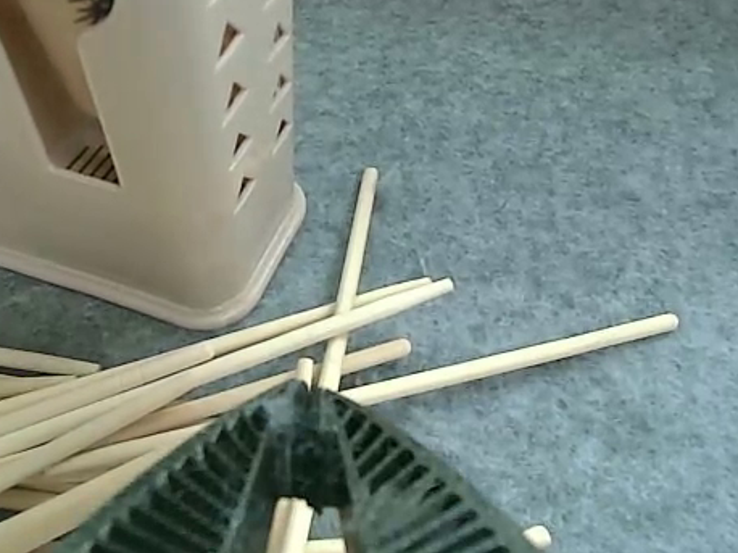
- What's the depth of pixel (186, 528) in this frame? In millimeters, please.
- Around 86 mm.
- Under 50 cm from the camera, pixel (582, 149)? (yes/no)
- Yes.
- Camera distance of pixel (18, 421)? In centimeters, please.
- Estimated at 18.9 cm.
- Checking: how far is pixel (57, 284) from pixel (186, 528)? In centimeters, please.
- 17.1 cm or so.
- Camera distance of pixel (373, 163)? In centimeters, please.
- Pixel (373, 163) sits about 27.7 cm away.
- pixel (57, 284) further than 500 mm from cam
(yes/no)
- No.
